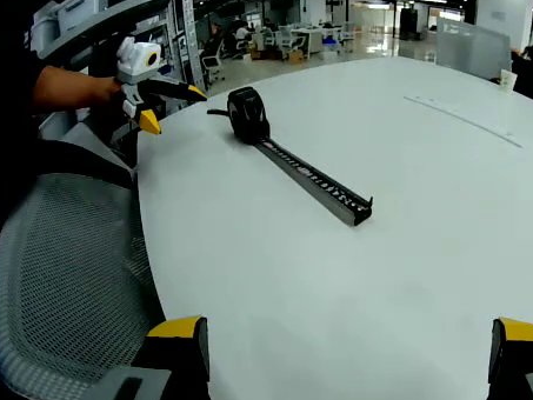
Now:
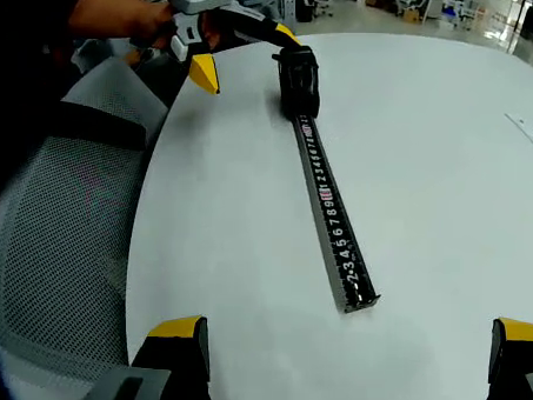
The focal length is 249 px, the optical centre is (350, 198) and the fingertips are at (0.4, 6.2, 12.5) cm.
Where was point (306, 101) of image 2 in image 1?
[259, 127]
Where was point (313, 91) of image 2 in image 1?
[262, 118]
